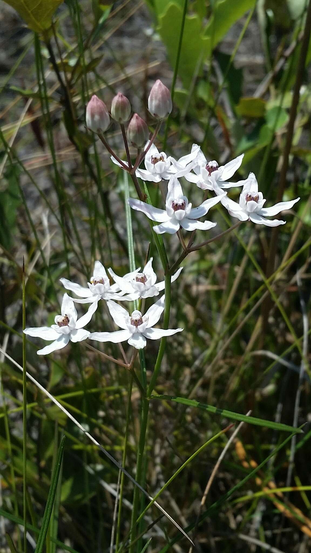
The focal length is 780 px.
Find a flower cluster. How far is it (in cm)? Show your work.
Pixel: (163, 217)
Opposite edges: (97, 339), (168, 89)
Apparent size = sqrt((168 - 97)^2 + (339 - 89)^2) = 260 px
Actual size: about 6.2 cm
Depth = focal length * actual size / apparent size = 780 * 6.2 / 260 = 18.6 cm
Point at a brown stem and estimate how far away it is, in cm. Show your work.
Pixel: (125, 145)
Opposite edges: (121, 122), (130, 168)
Apparent size = sqrt((130 - 121)^2 + (168 - 122)^2) = 47 px
Actual size: about 1.1 cm
Depth = focal length * actual size / apparent size = 780 * 1.1 / 47 = 18.3 cm
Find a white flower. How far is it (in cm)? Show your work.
Pixel: (177, 211)
Opposite edges: (130, 206), (215, 223)
Apparent size = sqrt((215 - 130)^2 + (223 - 206)^2) = 87 px
Actual size: about 2.0 cm
Depth = focal length * actual size / apparent size = 780 * 2.0 / 87 = 17.9 cm
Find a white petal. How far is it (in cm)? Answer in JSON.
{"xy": [110, 336], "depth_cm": 18.2}
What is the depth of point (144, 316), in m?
0.186
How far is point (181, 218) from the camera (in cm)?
17.9
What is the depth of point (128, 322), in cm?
18.5
